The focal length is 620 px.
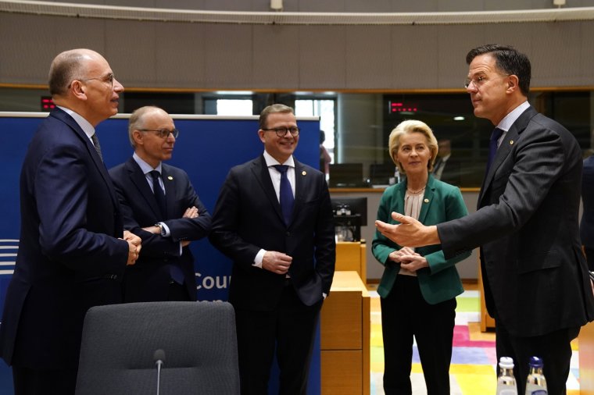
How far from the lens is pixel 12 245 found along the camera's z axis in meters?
3.39

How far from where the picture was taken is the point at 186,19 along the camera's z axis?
26.3ft

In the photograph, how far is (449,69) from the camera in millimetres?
8359

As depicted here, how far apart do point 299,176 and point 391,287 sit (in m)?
0.75

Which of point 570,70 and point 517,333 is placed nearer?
point 517,333

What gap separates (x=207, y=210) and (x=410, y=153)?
1232 millimetres

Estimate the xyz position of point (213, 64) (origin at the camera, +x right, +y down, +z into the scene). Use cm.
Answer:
(-110, -176, 821)

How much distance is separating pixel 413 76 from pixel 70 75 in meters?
6.67

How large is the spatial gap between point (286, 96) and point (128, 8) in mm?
2278

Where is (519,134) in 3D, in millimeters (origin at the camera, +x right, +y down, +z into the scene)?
(777, -220, 2170)

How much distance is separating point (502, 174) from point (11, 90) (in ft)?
23.8

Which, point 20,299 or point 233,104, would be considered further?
point 233,104

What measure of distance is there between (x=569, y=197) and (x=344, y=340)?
1900mm

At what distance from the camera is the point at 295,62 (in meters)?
8.27

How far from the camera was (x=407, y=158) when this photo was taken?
10.8ft

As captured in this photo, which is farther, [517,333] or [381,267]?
[381,267]

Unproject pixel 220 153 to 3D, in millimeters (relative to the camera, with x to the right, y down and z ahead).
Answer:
(-452, -262, 3680)

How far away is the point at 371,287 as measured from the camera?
8.13 meters

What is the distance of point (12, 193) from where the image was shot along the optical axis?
3.42m

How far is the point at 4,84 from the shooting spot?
773 cm

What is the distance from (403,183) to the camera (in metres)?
3.42
